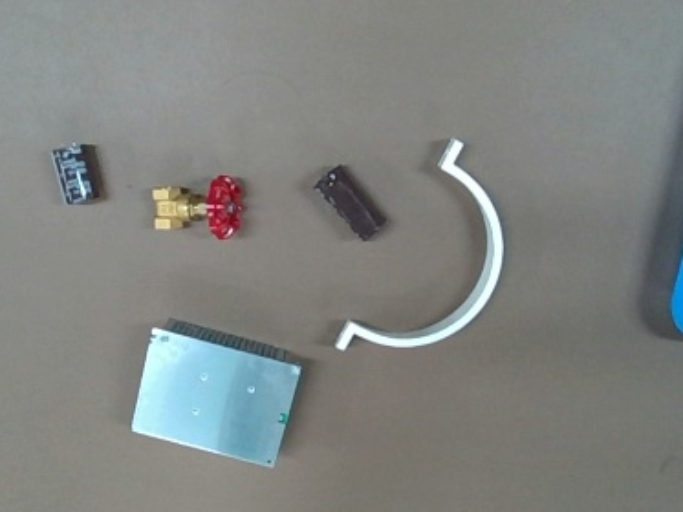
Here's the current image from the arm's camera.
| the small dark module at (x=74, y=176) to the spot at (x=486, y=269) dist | 35.3 cm |
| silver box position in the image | (x=218, y=392) |
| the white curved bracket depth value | 59.7 cm |
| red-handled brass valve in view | Y |
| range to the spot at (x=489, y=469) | 65.4 cm |
